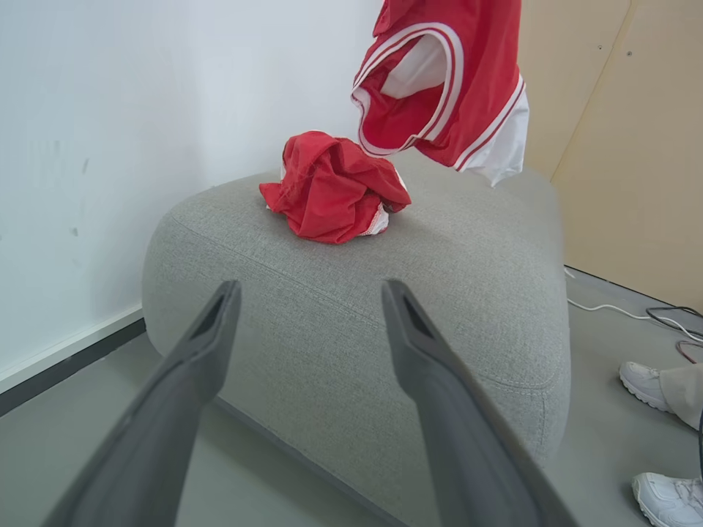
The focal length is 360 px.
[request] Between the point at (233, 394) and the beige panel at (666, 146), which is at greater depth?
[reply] The beige panel at (666, 146).
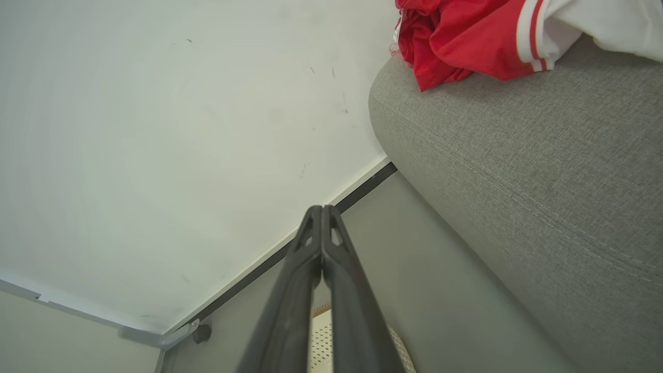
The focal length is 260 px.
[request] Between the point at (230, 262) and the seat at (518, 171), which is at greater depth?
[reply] The point at (230, 262).
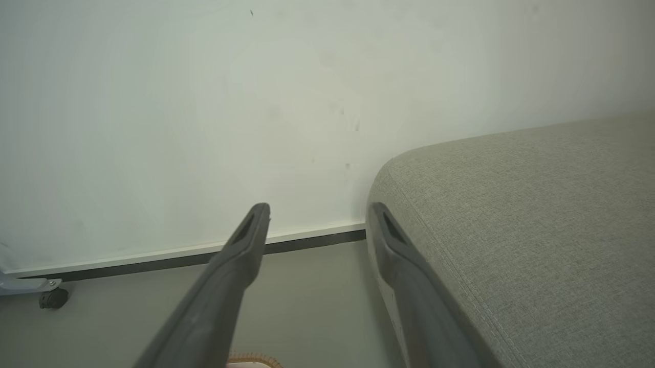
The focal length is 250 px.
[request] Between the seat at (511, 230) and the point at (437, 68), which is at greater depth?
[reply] The point at (437, 68).
